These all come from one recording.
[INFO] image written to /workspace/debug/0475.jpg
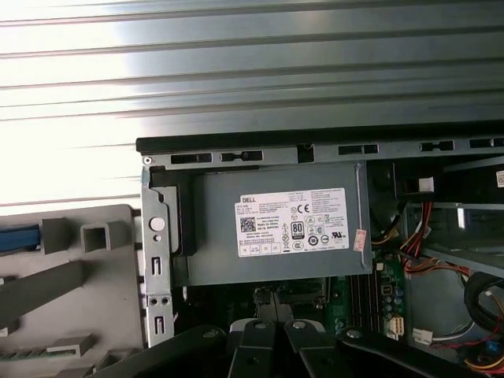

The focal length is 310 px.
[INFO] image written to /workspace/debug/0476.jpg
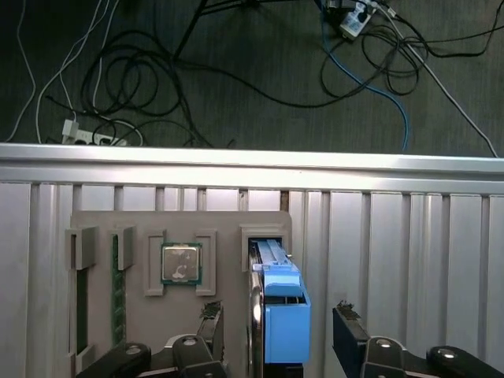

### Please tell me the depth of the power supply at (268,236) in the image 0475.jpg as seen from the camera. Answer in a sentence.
Seen from the camera, the power supply at (268,236) in the image 0475.jpg lies at a depth of 215 mm.

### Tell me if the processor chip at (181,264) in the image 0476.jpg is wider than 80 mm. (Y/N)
N

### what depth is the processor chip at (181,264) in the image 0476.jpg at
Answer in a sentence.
From the lens, the processor chip at (181,264) in the image 0476.jpg is about 277 mm away.

